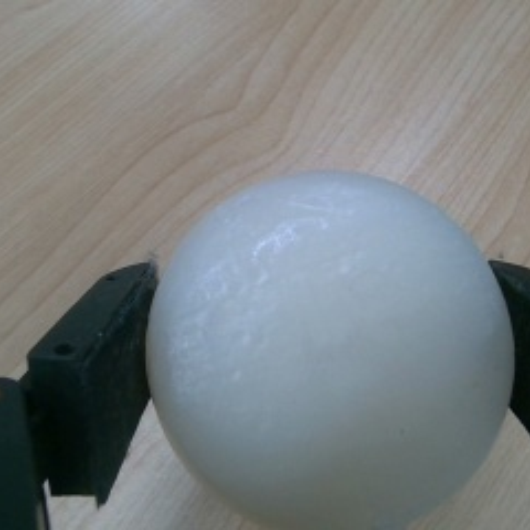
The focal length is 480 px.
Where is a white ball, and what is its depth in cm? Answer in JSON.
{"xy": [330, 361], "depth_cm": 7.2}
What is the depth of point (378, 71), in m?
0.194
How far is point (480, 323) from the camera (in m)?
0.078
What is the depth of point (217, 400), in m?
0.073
